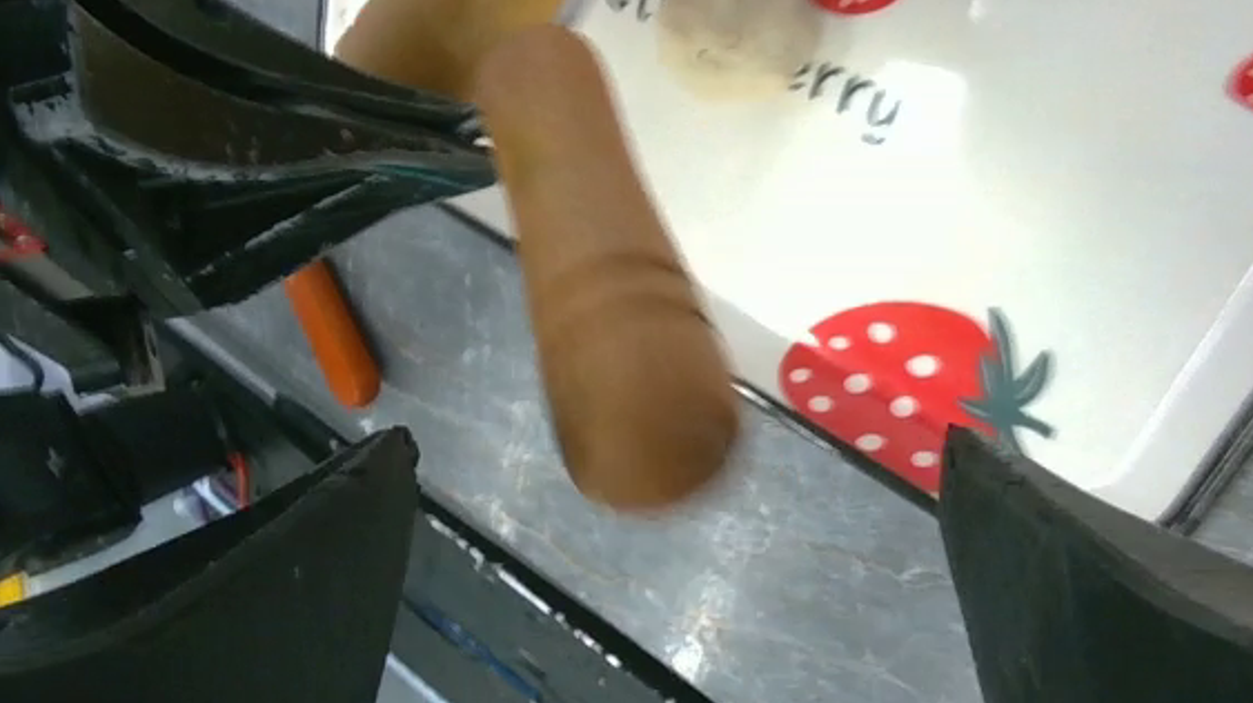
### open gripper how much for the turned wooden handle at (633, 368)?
2.5 centimetres

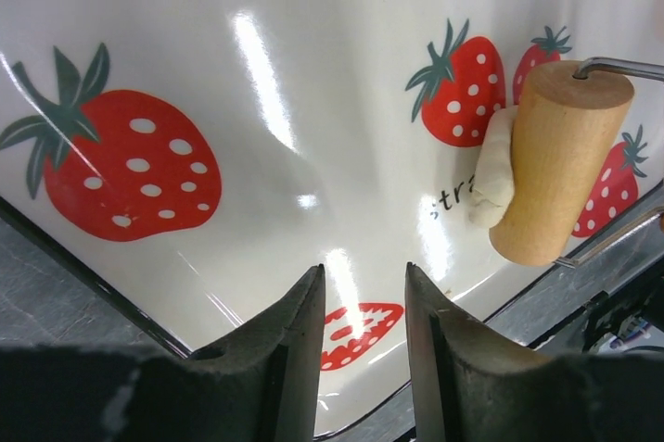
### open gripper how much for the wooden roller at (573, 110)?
3.8 centimetres

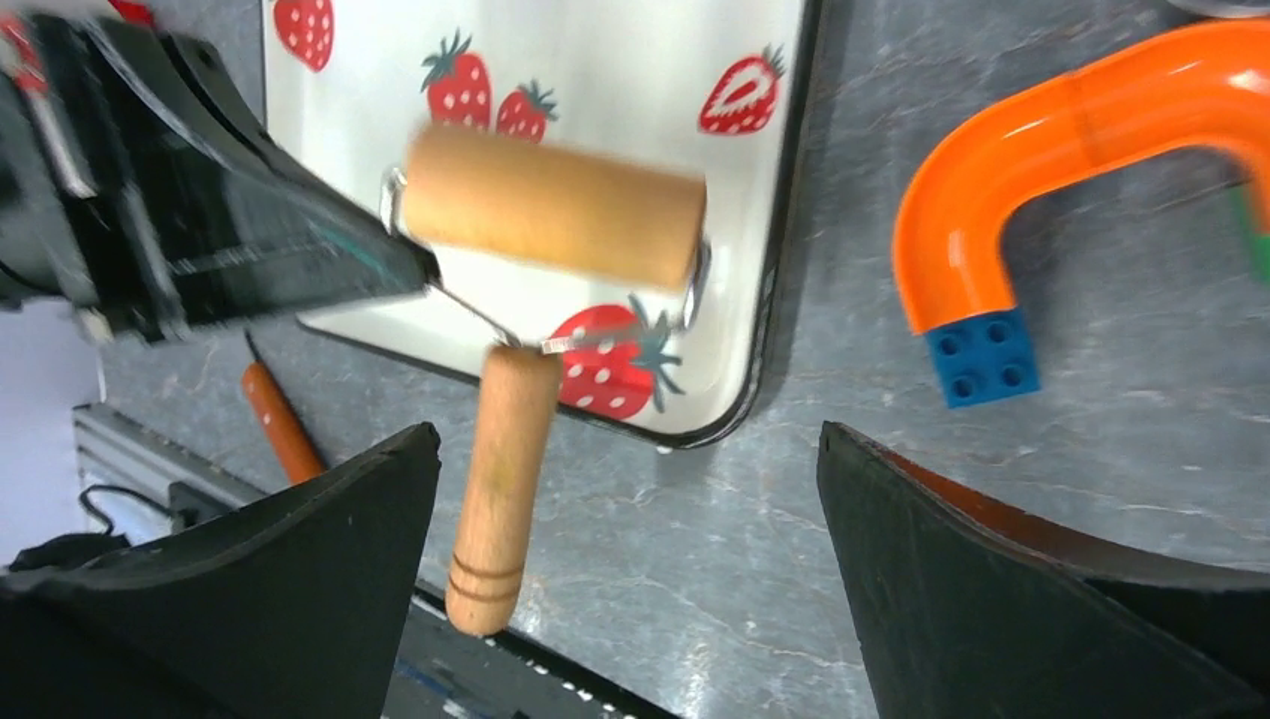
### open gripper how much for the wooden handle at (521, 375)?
2.5 centimetres

